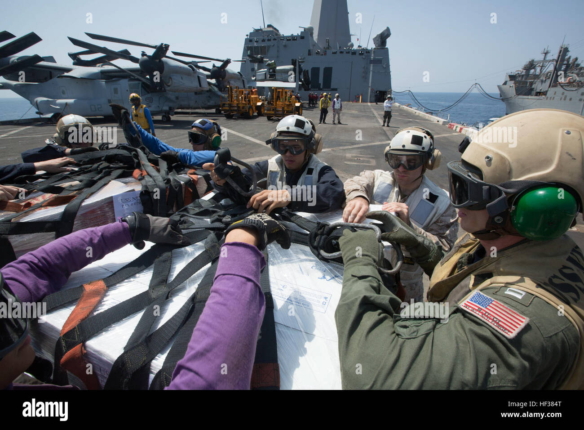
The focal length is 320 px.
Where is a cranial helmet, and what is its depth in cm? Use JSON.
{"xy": [299, 129], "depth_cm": 144.4}
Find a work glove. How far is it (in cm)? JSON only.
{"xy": [409, 239], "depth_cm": 96.3}
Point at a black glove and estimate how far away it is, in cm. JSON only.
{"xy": [264, 230], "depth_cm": 80.7}
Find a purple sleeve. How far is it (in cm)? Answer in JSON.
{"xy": [226, 325], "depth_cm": 61.6}
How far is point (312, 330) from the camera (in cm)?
80.3
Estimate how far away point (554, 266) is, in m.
0.664
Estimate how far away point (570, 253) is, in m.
0.693
